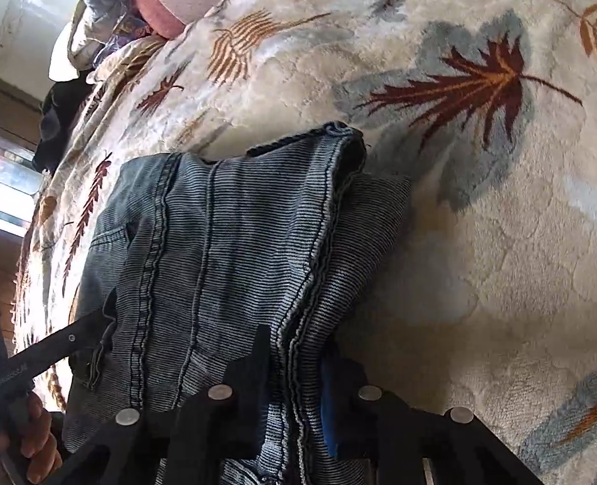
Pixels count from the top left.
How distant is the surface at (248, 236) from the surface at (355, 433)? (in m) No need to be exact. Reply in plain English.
About 0.09 m apart.
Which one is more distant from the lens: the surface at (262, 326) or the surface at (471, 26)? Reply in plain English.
That would be the surface at (471, 26).
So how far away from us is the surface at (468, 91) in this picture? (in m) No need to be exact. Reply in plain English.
Somewhere near 0.13 m.
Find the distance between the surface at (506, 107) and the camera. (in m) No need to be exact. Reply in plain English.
Roughly 0.12 m.
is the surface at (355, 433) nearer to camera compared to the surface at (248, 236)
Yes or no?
Yes.
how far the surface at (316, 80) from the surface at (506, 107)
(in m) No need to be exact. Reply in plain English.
It comes to 0.12 m.
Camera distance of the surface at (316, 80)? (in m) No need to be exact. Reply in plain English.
It's 0.18 m away.
